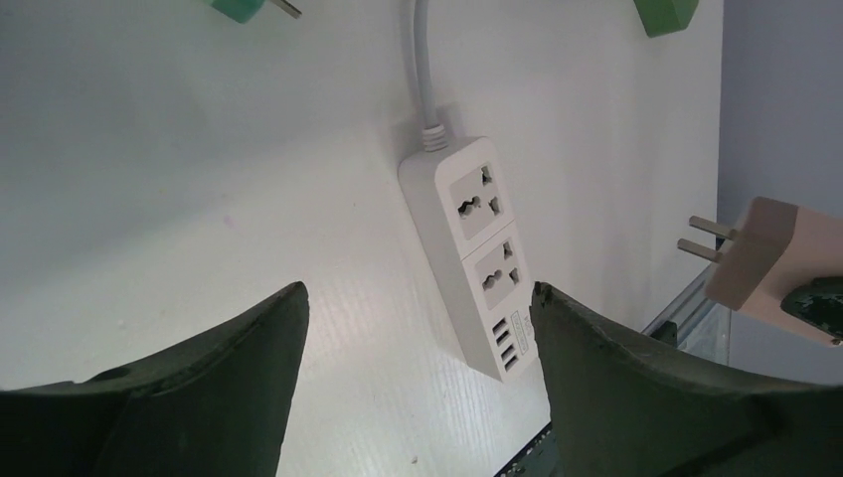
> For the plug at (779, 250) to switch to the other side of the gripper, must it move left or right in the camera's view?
left
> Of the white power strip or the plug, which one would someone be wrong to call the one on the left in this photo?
the plug
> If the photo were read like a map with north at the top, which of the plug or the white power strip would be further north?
the white power strip
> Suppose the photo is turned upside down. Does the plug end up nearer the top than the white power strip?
yes
